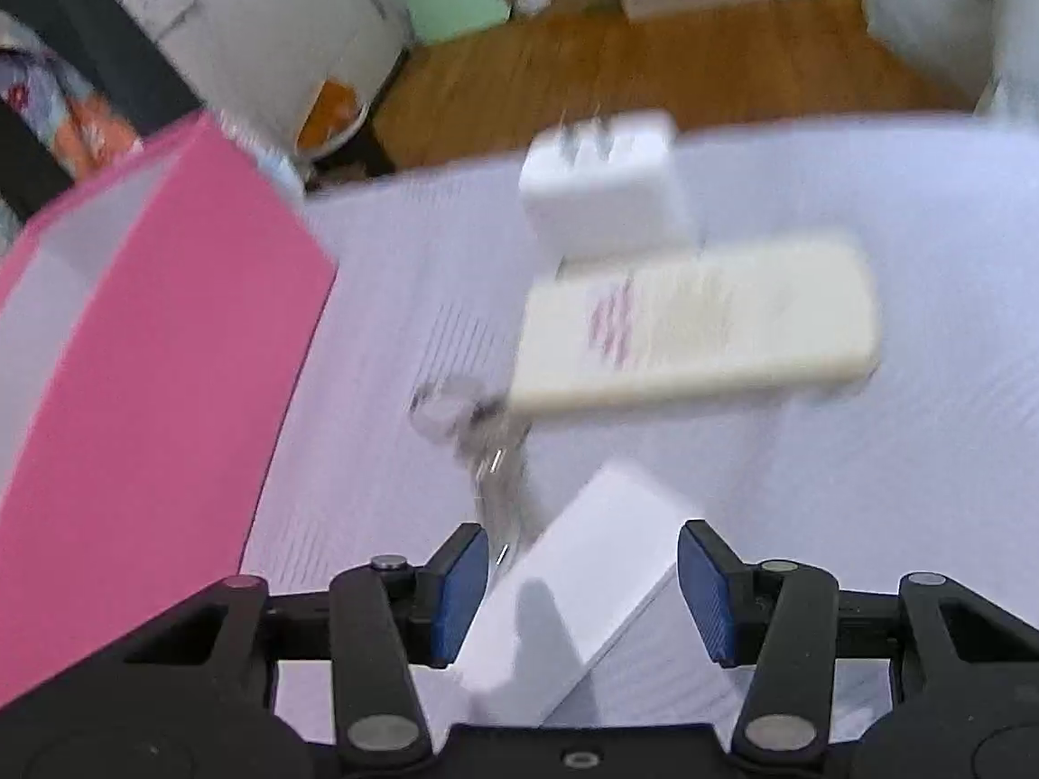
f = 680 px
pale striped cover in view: yep
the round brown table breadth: not in frame
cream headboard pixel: not visible
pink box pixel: x=139, y=340
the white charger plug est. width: 5.4 cm
